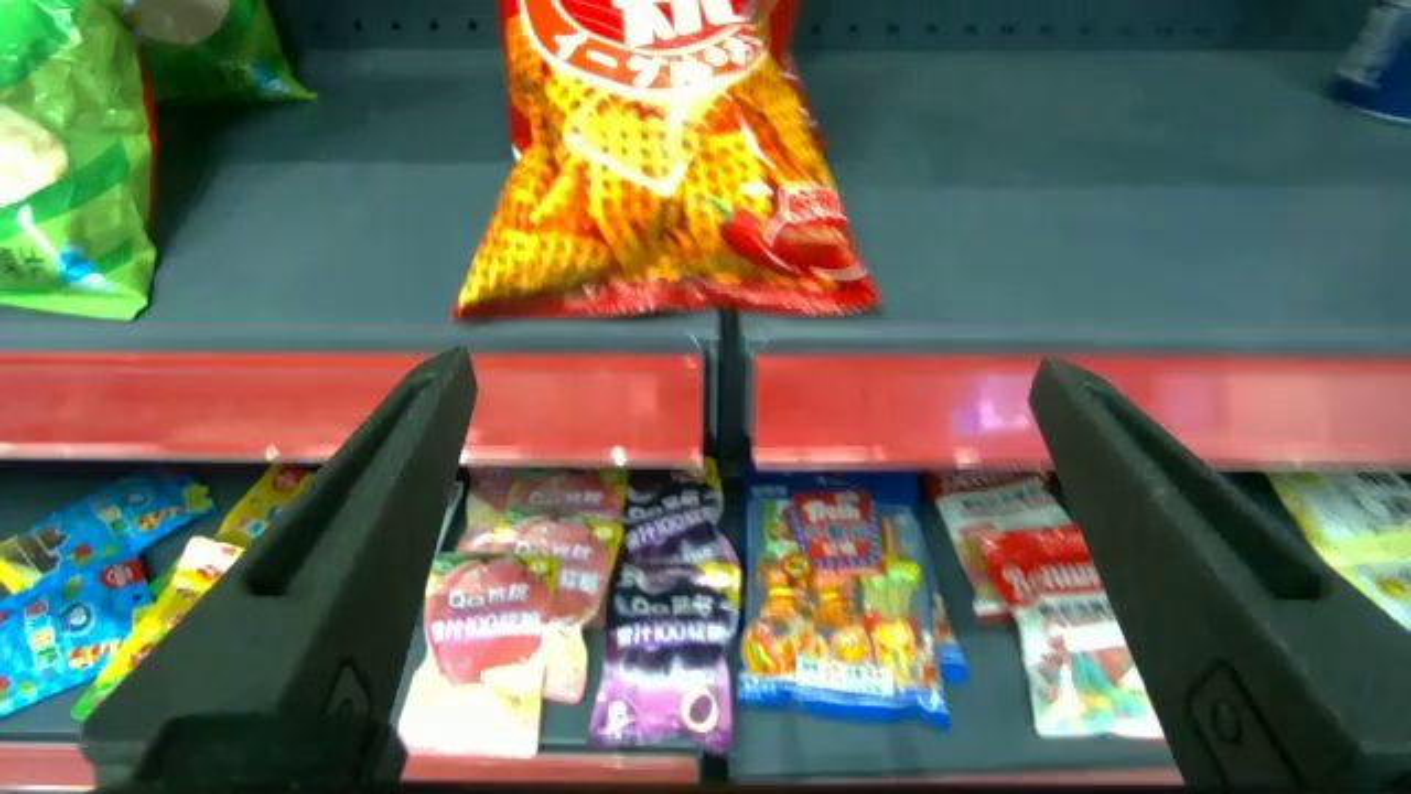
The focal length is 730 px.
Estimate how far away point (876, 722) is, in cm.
48.6
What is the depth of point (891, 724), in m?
0.486
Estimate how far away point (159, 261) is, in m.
0.261
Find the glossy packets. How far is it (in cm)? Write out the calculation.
Pixel: (816, 618)
Edge pixels: (748, 599), (935, 599)
Size in the image = 935 − 748 = 187 px
True size ≈ 13.6 cm
Depth = focal length × true size / size in the image = 730 × 13.6 / 187 = 53.1 cm
